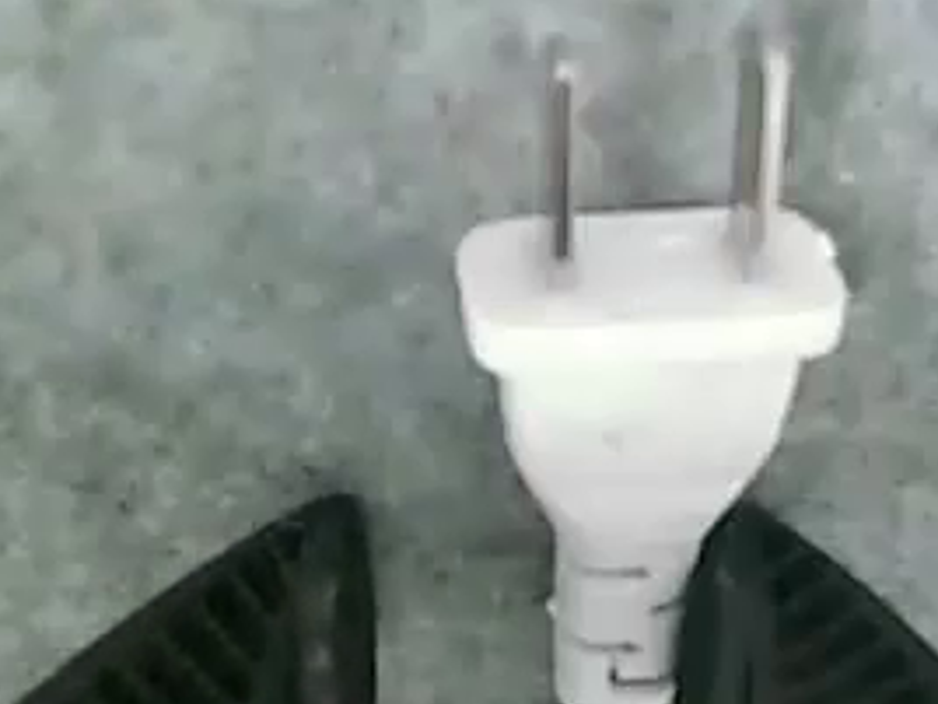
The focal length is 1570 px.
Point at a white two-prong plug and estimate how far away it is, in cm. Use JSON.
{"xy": [642, 334], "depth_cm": 10.1}
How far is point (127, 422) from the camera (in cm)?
11.3
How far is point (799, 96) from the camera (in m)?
0.108
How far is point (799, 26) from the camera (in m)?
0.106
